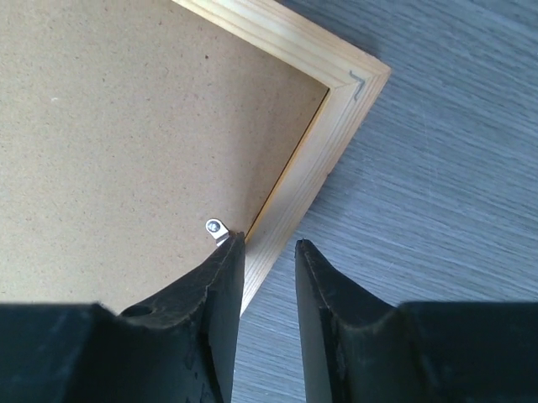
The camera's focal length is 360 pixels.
(1) Can you tell how far the small metal clip is from the camera? No need to be exact.
Solution: 0.17 meters
(2) For alignment with the small metal clip, would you move the gripper left or right?
Solution: left
